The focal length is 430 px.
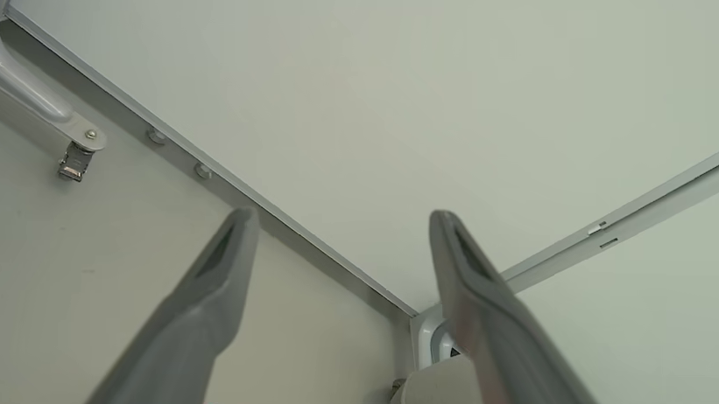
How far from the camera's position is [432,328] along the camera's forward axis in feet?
3.08

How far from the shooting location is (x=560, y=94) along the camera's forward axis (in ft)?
1.99

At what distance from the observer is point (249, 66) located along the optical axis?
0.61 m

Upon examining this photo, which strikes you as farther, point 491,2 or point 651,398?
point 651,398

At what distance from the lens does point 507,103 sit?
62.3 cm

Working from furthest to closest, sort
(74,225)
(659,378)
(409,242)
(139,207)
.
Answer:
(659,378), (409,242), (139,207), (74,225)

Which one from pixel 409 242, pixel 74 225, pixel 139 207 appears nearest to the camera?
pixel 74 225

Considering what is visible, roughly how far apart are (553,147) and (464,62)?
0.654ft

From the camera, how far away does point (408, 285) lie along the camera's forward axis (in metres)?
0.90

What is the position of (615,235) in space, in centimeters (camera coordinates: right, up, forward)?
(43.5, -5.8, 75.5)

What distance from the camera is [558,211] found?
29.27 inches

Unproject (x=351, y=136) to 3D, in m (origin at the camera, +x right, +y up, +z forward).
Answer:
(-0.013, 0.102, 0.676)

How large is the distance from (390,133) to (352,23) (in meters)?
0.18

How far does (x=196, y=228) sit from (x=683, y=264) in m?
0.83

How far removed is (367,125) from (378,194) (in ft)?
0.45

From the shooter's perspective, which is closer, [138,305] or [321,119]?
[138,305]

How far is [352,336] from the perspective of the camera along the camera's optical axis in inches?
33.15

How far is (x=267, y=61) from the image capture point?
0.60m

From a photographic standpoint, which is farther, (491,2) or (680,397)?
(680,397)

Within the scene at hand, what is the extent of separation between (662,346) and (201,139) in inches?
39.85

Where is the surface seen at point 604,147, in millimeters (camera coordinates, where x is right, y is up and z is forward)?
(363, 81, 658)

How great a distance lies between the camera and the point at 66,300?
0.45 meters

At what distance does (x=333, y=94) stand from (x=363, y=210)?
0.23m
